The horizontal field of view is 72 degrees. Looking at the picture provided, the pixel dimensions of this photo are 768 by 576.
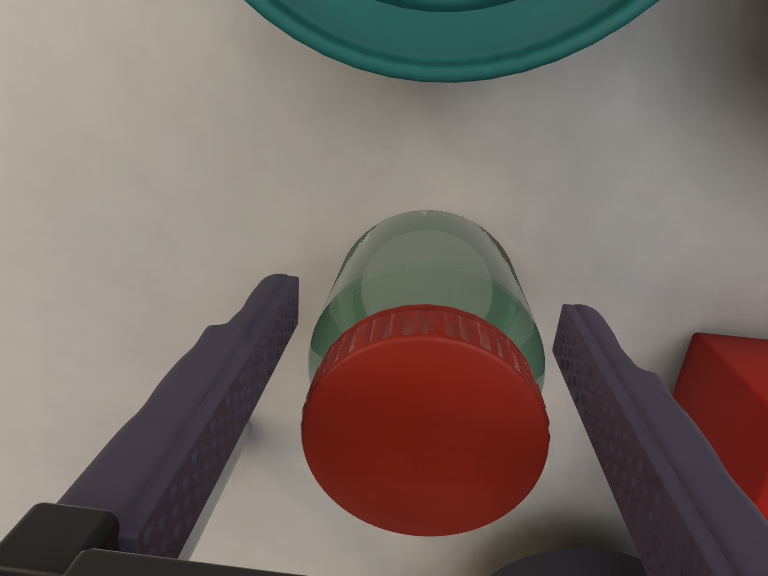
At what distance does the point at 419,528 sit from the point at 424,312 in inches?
2.18

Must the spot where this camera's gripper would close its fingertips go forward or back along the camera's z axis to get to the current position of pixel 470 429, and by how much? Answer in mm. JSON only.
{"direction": "back", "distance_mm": 47}

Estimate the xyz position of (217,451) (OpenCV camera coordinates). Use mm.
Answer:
(-33, 32, 105)

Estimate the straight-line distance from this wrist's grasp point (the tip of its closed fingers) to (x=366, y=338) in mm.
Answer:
53

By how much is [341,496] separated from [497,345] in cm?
5.4

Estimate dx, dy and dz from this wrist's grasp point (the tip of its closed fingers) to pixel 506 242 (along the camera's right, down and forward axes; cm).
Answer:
(3.2, -2.5, 2.8)

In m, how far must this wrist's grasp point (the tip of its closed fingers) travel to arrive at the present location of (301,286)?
0.062

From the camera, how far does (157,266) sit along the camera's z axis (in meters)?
0.211

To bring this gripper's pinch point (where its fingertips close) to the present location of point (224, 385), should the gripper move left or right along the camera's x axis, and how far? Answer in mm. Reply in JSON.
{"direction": "left", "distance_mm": 46}

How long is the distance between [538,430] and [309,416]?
5.2 cm

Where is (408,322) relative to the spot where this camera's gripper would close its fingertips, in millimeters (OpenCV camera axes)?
(-8, 0, -48)

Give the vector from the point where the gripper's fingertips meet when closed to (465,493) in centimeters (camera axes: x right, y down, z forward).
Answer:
(0.6, 4.1, -4.0)

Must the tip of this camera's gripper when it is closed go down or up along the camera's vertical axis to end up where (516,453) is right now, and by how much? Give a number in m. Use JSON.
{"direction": "down", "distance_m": 0.030}

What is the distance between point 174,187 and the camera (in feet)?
0.649

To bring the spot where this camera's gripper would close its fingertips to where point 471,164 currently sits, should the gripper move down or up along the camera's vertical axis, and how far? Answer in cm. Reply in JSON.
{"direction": "up", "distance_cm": 5.1}

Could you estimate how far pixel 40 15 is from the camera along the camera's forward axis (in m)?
0.178

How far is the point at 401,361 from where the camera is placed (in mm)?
115

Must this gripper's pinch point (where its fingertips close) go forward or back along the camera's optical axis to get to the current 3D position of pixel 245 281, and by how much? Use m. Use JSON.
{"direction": "forward", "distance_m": 0.043}

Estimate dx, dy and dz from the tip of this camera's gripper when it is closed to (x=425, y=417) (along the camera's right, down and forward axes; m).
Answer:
(-0.004, 0.021, -0.048)

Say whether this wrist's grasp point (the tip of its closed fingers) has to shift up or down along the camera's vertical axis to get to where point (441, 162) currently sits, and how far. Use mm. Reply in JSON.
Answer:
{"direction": "up", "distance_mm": 52}
